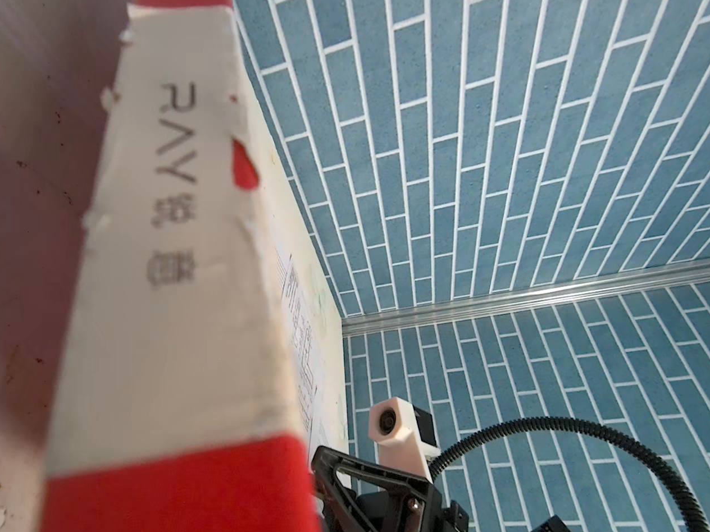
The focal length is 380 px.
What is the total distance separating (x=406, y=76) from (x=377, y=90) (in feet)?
0.121

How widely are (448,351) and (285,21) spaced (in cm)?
66.5

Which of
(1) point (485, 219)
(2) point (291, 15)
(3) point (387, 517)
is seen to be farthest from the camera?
(1) point (485, 219)

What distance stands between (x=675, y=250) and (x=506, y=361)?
347 mm

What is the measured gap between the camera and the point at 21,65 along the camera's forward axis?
0.454ft

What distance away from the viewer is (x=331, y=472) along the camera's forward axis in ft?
0.618

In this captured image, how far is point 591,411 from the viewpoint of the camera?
0.737 metres

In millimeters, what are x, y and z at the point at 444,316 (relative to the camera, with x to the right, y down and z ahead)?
(197, 115, 899)

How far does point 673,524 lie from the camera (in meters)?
0.617

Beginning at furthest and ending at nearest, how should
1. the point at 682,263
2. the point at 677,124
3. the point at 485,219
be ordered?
the point at 682,263
the point at 485,219
the point at 677,124

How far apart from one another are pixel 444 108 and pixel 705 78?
29.7 centimetres

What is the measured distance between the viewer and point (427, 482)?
0.216m

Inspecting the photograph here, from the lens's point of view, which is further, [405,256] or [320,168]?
[405,256]

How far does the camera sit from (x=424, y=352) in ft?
2.847

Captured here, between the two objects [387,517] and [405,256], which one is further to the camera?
[405,256]

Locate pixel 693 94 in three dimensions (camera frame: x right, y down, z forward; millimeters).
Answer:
(406, -191, 561)

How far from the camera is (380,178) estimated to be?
24.65 inches

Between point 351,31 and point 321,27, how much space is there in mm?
36

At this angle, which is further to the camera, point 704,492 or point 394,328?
point 394,328

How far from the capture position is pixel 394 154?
59.3 cm

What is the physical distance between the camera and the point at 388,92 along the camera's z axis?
52.2 centimetres

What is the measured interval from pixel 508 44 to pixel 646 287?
604 millimetres

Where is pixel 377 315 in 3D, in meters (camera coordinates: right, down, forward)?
(0.047, 0.117, 0.919)
